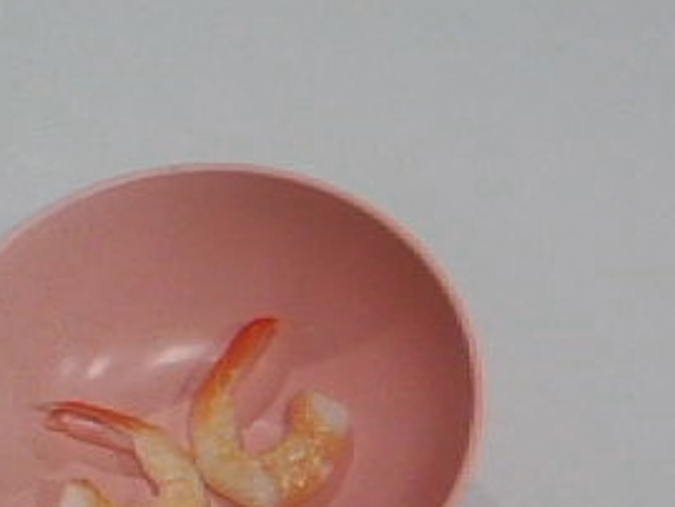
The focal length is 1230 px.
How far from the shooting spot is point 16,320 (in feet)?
1.058

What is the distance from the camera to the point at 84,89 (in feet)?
1.414

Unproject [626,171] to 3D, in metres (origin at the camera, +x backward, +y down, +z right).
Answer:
(-0.414, -0.027, 0.095)

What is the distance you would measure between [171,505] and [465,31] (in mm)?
214

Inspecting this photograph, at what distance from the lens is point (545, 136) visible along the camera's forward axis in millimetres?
422

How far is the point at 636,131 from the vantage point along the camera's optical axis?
42.4cm

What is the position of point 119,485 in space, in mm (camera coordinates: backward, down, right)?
(-329, 63, -59)

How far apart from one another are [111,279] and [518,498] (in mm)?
129

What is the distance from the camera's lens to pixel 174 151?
0.417 meters

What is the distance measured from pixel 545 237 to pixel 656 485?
3.53 inches

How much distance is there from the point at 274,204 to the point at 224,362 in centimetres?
4.8

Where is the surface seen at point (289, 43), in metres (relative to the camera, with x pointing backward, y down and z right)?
(-0.447, -0.075, -0.017)

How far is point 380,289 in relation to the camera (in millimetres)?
335

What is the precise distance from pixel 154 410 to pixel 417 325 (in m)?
0.080

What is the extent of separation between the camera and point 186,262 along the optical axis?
0.348 meters

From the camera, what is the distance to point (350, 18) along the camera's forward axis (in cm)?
45.5

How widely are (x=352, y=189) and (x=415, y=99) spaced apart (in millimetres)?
45

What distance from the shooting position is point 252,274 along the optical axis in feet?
1.153
